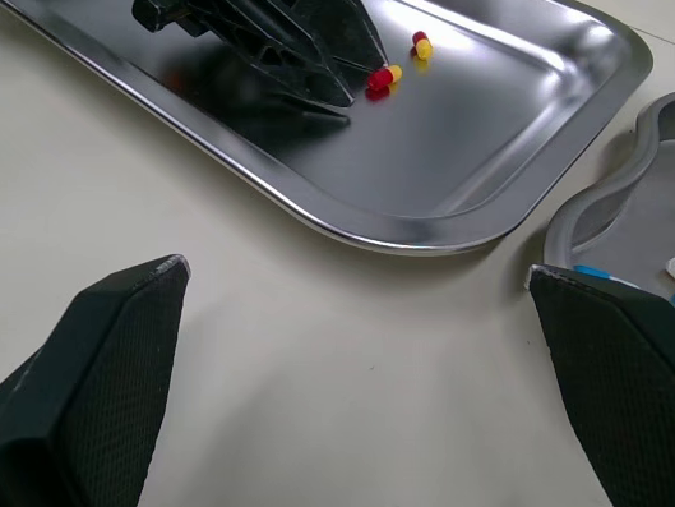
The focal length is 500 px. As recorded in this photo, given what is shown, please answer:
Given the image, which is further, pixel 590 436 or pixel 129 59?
pixel 129 59

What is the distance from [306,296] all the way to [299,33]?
105mm

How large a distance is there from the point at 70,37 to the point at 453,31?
195mm

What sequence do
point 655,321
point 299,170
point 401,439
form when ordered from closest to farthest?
point 655,321
point 401,439
point 299,170

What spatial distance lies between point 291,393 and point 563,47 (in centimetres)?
23.0

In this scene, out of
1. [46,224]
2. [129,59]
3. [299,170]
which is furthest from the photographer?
[129,59]

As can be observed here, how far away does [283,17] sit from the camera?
0.186m

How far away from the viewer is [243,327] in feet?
0.455

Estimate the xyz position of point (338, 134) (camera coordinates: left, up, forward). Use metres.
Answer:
(0.000, 0.048, 0.202)

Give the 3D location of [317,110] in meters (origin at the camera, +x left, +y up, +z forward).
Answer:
(0.009, 0.061, 0.211)

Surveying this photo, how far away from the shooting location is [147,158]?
180 mm

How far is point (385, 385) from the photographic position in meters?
0.132

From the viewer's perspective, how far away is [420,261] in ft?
0.527

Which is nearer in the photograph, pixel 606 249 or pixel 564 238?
pixel 564 238

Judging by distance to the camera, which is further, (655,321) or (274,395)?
(274,395)

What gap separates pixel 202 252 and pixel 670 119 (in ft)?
0.628

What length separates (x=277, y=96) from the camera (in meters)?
0.215

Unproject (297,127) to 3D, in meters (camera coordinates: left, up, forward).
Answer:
(0.016, 0.051, 0.202)

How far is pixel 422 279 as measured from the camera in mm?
156

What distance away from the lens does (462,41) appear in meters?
0.270

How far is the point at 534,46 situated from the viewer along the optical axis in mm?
266

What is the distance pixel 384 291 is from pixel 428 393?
0.110 ft
